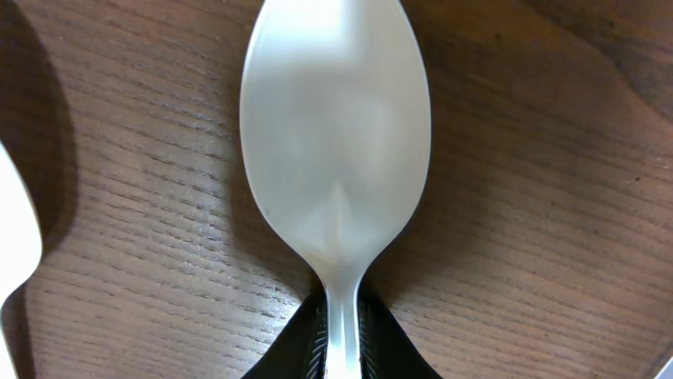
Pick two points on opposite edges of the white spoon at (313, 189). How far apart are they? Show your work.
Actual size ~ 3.9 cm
Edge pixels: (251, 189), (422, 189)
Size in the image = 422 - 251 = 171 px
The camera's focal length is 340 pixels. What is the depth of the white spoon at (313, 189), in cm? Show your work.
Distance = focal length * actual size / size in the image = 340 * 3.9 / 171 = 7.8 cm
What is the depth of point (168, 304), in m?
0.096
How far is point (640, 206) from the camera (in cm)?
8.7
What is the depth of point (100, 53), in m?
0.073
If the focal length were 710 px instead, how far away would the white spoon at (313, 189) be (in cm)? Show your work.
Distance = focal length * actual size / size in the image = 710 * 3.9 / 171 = 16.2 cm
